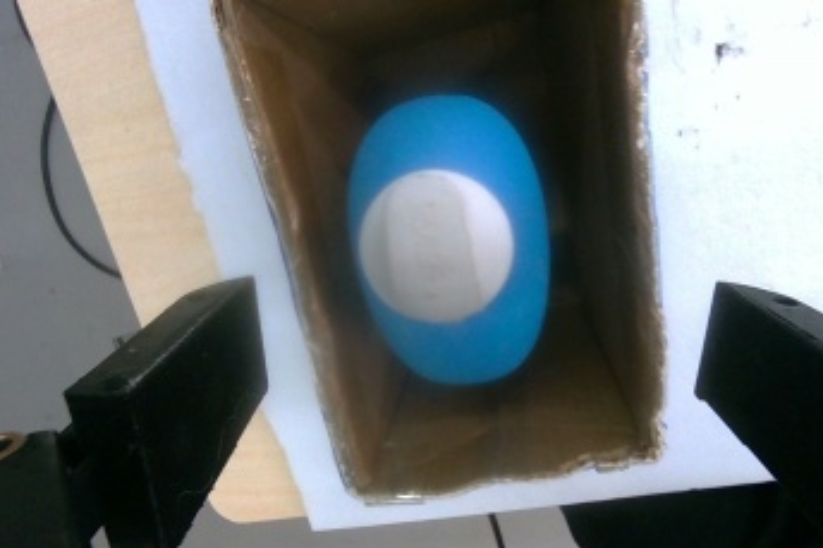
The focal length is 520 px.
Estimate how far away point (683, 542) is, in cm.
42.7
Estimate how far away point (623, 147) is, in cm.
13.0
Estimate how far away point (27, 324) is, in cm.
113.3
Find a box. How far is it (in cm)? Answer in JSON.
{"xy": [625, 240], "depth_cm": 13.9}
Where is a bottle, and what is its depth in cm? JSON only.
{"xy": [448, 254], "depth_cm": 10.4}
